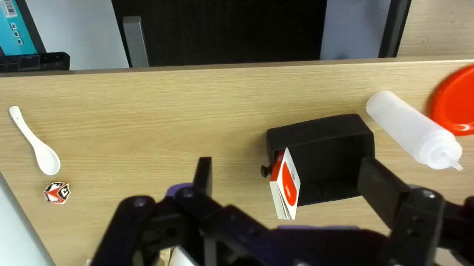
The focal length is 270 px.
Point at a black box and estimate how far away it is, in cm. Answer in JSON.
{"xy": [328, 133], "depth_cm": 44.5}
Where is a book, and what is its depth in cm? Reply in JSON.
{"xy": [285, 183], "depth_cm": 46.3}
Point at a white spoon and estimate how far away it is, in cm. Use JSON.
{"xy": [48, 161], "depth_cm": 50.7}
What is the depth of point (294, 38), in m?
1.18
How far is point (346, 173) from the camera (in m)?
0.54
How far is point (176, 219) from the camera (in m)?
0.11
